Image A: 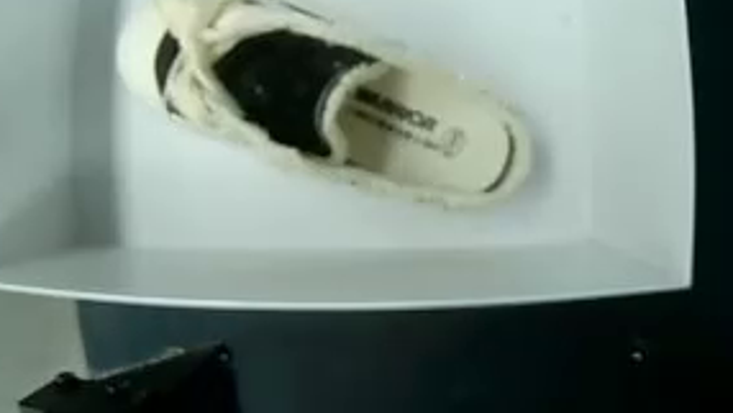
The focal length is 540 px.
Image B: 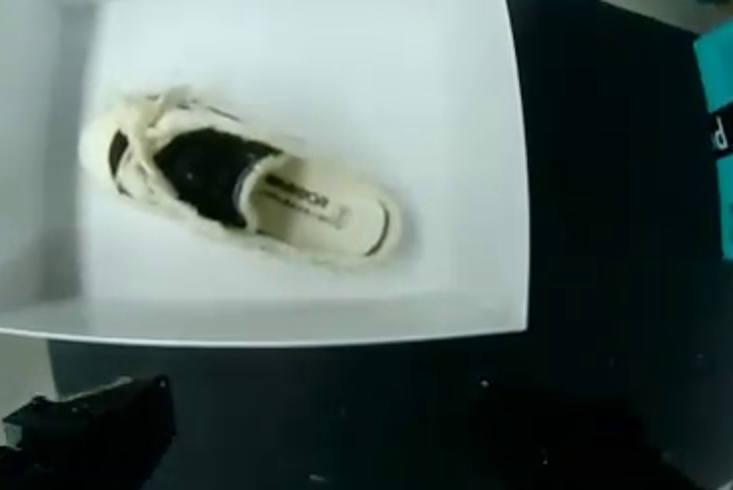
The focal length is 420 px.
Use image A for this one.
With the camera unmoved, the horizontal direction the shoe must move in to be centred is right.
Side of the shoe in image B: left.
